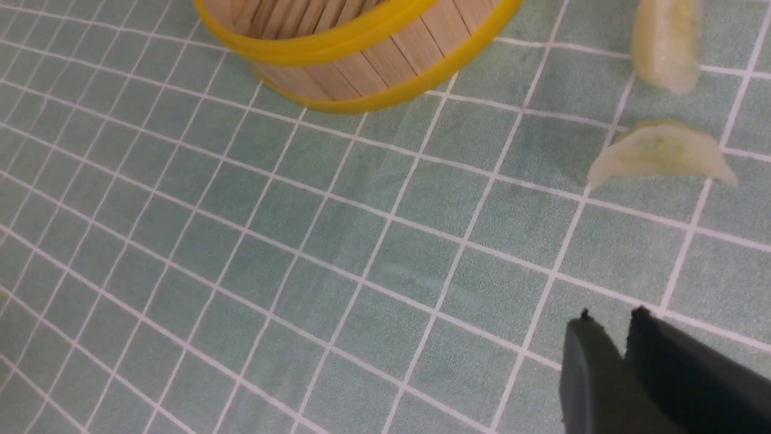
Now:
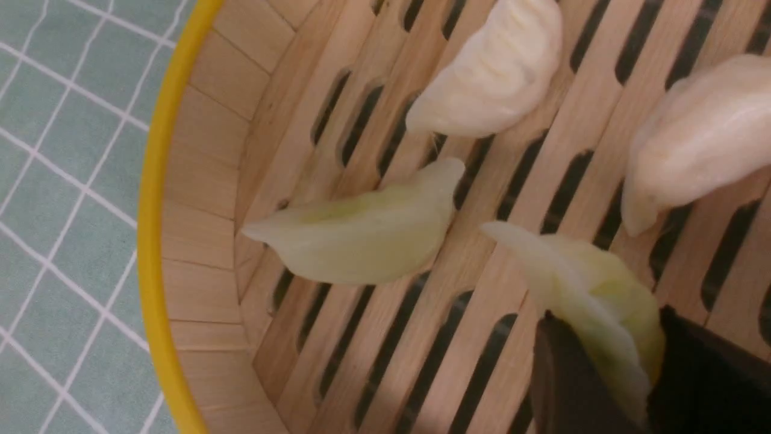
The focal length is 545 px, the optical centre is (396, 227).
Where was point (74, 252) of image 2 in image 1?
[146, 66]
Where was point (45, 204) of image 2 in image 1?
[128, 50]
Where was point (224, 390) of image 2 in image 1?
[227, 29]
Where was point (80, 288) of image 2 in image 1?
[150, 82]
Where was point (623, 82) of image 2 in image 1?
out of view
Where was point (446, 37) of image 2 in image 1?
out of view
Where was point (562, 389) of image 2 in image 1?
on the gripper
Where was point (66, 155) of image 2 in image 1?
[140, 23]
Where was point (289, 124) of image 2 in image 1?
out of view
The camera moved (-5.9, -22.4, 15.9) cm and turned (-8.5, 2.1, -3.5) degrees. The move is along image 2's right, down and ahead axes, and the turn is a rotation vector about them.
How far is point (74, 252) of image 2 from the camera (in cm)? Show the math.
Match in image 1: (146, 66)
Lens distortion: small
Without the rotation = (146, 66) rotated by (8.5, -2.1, 3.5) degrees = (119, -48)
Disparity in y = -48 - 252 = -300 px
Pixels from centre = -48 - 227 = -275 px
Depth = (focal length * move down - pixels from centre * move ahead) / disparity = (545 * (-22.4) - (-275) * 15.9) / (-300) = (-12208 - (-4372.5)) / (-300) = -7835.5 / (-300) = 26.1 cm
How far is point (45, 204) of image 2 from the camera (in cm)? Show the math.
Match in image 1: (128, 50)
Lens distortion: small
Without the rotation = (128, 50) rotated by (8.5, -2.1, 3.5) degrees = (99, -68)
Disparity in y = -68 - 204 = -272 px
Pixels from centre = -68 - 227 = -295 px
Depth = (focal length * move down - pixels from centre * move ahead) / disparity = (545 * (-22.4) - (-295) * 15.9) / (-272) = (-12208 - (-4690.5)) / (-272) = -7517.5 / (-272) = 27.6 cm
